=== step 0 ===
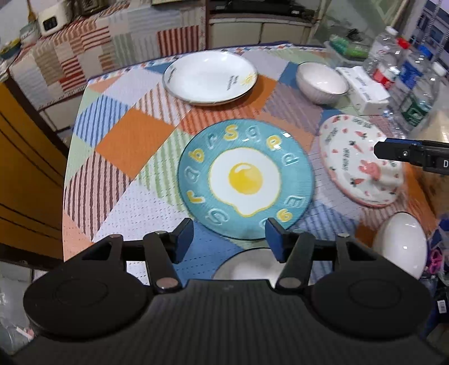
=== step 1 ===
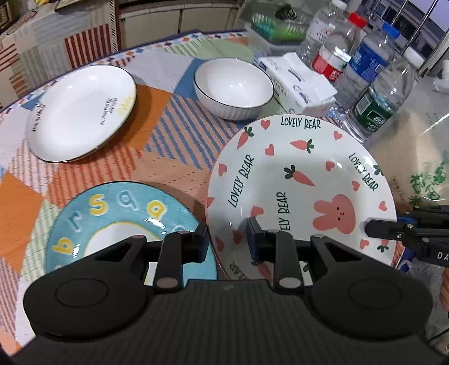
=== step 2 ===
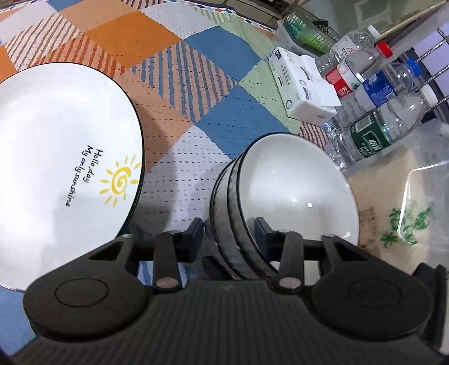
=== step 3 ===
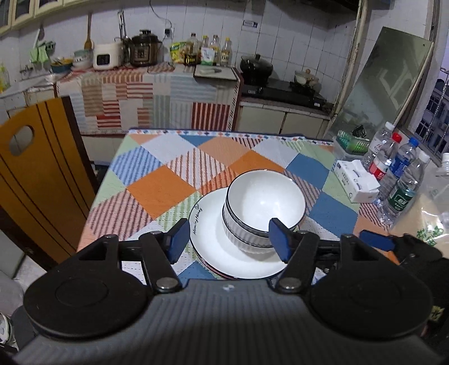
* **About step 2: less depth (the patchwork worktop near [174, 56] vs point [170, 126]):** point [170, 126]
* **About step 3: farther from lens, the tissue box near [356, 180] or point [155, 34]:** point [155, 34]
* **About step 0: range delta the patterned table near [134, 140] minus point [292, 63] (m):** -0.151
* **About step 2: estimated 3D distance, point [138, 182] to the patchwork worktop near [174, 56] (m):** 0.224
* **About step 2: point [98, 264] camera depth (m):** 0.062
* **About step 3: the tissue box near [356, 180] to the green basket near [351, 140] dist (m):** 0.158
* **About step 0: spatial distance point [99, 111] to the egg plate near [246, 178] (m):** 0.362
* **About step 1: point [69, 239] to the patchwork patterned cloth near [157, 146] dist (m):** 0.177
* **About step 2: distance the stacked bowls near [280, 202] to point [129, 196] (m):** 0.132
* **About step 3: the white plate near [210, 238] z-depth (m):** 0.361
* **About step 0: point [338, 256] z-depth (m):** 0.074
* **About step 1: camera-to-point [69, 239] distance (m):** 0.186
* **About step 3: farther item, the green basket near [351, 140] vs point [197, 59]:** point [197, 59]
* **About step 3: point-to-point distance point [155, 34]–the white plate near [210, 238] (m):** 1.575
